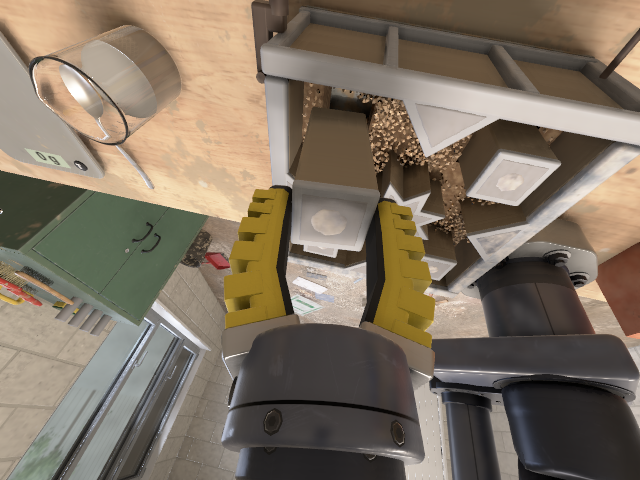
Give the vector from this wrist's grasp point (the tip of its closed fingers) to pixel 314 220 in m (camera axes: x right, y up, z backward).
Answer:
(-0.008, 0.003, 0.000)

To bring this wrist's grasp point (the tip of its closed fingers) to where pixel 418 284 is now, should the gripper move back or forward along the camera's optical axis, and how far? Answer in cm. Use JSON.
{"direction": "back", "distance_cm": 3.0}

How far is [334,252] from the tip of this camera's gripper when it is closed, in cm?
16.4

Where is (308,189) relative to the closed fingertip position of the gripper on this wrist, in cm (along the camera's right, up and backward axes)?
(-1.0, 1.6, 1.3)

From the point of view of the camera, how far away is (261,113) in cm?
28.0

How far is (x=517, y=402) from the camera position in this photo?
25.2 centimetres

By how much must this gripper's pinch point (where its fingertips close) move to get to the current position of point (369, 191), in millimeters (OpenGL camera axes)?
(17, 15, 12)

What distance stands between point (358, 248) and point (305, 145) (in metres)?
0.063

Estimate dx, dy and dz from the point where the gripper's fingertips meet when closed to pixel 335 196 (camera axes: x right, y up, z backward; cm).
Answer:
(0.2, 1.3, 1.1)

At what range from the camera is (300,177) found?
11.3 cm

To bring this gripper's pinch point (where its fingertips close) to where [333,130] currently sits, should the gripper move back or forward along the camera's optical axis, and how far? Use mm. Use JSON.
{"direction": "forward", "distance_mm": 29}

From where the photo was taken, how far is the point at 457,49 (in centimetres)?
19.4

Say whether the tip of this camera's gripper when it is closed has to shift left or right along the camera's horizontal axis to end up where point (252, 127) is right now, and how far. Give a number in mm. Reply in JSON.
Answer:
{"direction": "left", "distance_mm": 86}

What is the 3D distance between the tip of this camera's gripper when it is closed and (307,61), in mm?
98

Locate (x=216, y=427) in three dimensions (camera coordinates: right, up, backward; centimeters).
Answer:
(-145.9, -264.4, -347.6)

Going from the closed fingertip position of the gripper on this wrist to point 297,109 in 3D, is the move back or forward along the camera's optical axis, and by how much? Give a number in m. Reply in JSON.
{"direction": "forward", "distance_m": 0.071}

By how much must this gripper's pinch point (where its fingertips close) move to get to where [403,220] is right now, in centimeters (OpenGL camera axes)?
(3.3, 0.3, 0.9)

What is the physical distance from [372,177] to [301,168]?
3.5 cm

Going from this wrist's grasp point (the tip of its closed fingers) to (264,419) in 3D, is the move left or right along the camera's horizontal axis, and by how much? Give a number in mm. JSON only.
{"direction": "left", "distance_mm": 16}

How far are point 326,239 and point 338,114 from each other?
0.312ft
